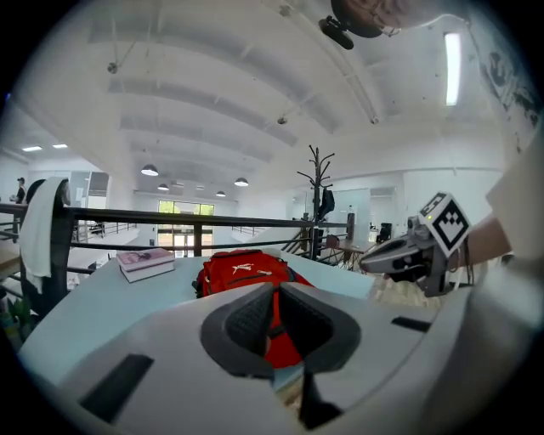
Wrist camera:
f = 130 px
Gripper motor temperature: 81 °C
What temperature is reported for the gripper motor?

The gripper motor temperature is reported as 81 °C.

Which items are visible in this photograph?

Red bag, books, table, white towel, coat rack, railing, grippers, ceiling lamps.

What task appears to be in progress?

Grippers appear to be in position to handle a red bag on a table.

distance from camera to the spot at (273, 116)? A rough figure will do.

2.9 meters

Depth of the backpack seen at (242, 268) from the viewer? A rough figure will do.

0.4 meters

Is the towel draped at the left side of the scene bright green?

No, it is white.

